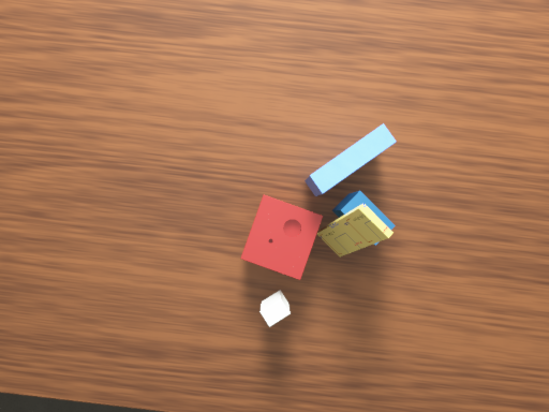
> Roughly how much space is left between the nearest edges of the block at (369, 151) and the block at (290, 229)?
2.5 cm.
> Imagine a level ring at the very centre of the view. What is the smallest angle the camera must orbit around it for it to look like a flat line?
89°.
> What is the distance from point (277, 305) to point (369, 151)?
22.7 cm.
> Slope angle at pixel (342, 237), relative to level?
71°.
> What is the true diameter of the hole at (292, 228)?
2.4 cm.
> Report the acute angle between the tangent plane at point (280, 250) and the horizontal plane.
0°.
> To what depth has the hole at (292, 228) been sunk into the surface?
0.6 cm.
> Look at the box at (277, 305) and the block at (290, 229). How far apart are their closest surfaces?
2.9 cm.
